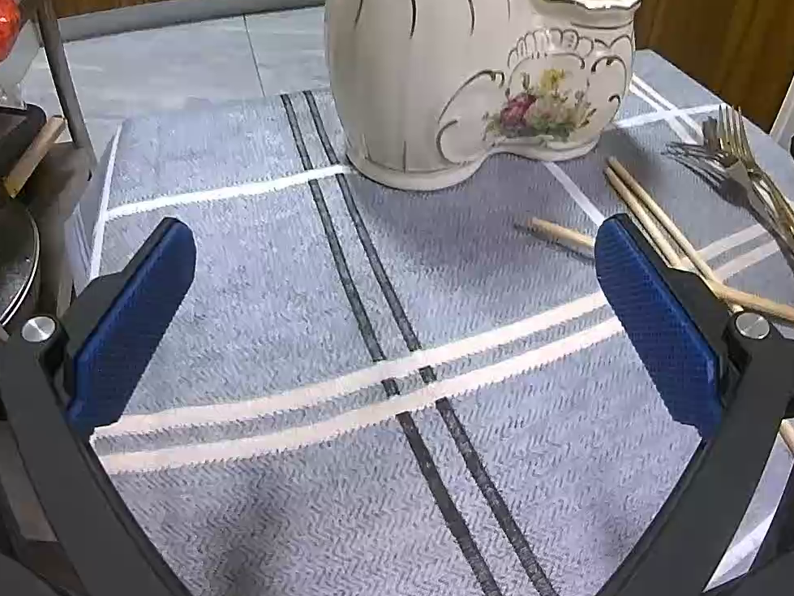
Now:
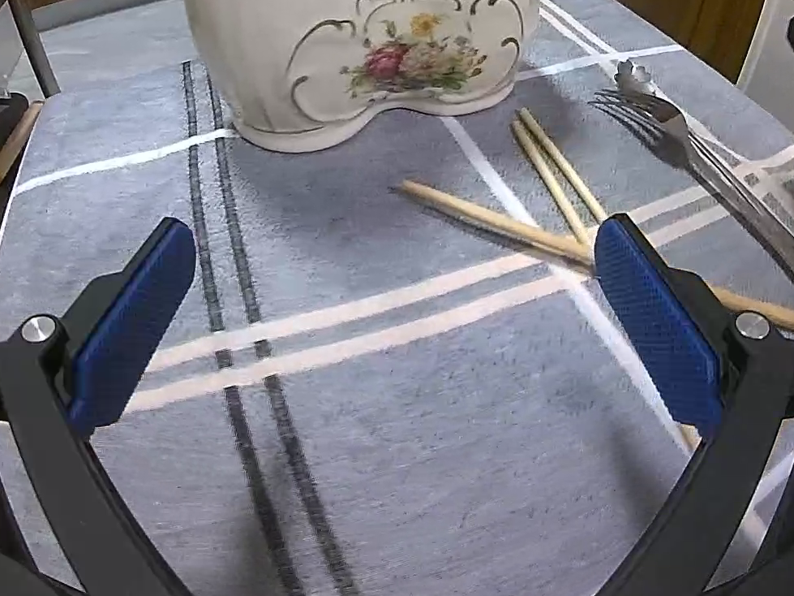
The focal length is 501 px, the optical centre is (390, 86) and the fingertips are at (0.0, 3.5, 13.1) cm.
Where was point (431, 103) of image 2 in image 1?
[537, 149]
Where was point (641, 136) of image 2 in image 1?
[710, 182]
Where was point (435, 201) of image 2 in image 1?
[561, 237]
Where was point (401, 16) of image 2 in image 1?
[535, 70]
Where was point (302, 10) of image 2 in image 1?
[468, 59]
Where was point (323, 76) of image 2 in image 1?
[468, 121]
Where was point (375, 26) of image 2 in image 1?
[516, 78]
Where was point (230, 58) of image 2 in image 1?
[387, 99]
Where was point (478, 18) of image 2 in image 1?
[596, 76]
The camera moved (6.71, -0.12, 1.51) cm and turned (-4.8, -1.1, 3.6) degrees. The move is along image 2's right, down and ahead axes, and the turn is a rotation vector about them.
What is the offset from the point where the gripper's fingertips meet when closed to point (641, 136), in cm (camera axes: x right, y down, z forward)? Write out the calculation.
In image 1: (710, 182)
Lens distortion: too large to triangulate
Depth ≈ 23.7 cm
Right of the camera ≈ 13.1 cm
Down from the camera ≈ 2.6 cm
Offset = (right, down, depth) - fingertips = (13.1, 2.6, 23.7) - (0.0, 3.5, 13.1) = (13.1, -0.9, 10.6) cm
Would the fingertips close on that exact spot? no
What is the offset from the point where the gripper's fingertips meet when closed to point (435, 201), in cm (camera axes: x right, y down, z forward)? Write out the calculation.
In image 1: (561, 237)
Lens distortion: too large to triangulate
Depth ≈ 20.0 cm
Right of the camera ≈ 1.9 cm
Down from the camera ≈ 4.7 cm
Offset = (right, down, depth) - fingertips = (1.9, 4.7, 20.0) - (0.0, 3.5, 13.1) = (1.9, 1.2, 6.9) cm
Would the fingertips close on that exact spot? no
